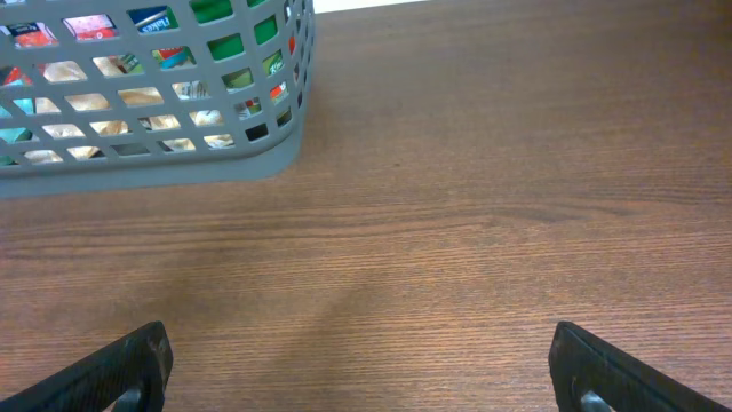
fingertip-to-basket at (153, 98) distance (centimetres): 23.6
